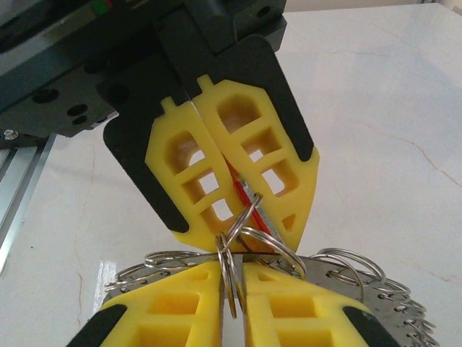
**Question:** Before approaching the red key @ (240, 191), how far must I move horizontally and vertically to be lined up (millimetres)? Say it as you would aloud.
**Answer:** two millimetres to the right; twenty-nine millimetres up

